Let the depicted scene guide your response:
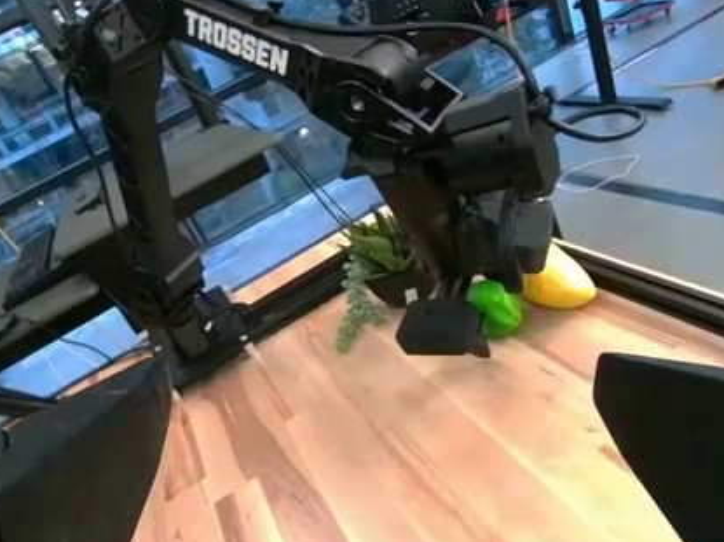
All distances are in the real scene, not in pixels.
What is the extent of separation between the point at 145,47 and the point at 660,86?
3305mm

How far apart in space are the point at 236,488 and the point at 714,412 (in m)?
0.478

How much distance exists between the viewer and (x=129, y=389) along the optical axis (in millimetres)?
87

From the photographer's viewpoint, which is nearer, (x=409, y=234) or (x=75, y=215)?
(x=409, y=234)

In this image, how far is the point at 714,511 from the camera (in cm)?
8.1

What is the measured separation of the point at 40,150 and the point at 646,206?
317.7 centimetres

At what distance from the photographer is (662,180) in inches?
92.79

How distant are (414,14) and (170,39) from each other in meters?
1.979

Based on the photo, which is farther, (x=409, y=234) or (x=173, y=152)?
(x=173, y=152)

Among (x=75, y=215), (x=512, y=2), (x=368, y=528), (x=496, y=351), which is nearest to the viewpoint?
(x=368, y=528)

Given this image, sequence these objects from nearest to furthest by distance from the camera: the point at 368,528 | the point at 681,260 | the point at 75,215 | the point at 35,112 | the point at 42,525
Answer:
the point at 42,525 < the point at 368,528 < the point at 75,215 < the point at 681,260 < the point at 35,112

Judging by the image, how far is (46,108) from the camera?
3.171 metres

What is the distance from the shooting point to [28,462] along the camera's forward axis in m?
0.063

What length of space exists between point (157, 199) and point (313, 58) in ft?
0.830

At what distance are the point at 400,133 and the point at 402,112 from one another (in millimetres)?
16

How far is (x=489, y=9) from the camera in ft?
7.759

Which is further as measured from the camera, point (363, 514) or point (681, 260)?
point (681, 260)

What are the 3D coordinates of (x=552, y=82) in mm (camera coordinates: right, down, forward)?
(1254, -1247, 3819)

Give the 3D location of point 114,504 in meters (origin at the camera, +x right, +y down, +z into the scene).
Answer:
(-0.037, 0.035, 0.081)

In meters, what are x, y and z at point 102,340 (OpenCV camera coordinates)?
(-0.429, 0.115, 0.906)

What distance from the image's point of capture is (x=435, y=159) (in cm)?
44.7

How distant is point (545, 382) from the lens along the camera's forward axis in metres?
0.466

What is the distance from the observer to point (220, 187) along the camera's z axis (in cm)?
102.6
